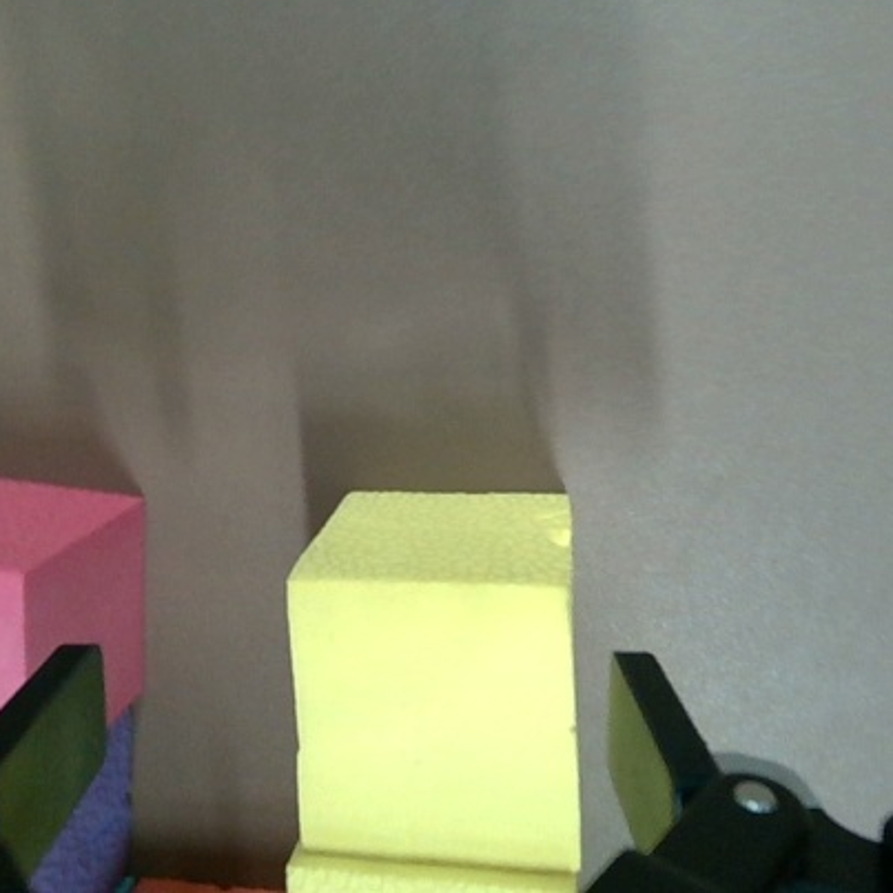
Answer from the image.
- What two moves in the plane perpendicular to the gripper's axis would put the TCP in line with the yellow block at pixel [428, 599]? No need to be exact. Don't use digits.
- Right: thirteen millimetres, up: eighteen millimetres
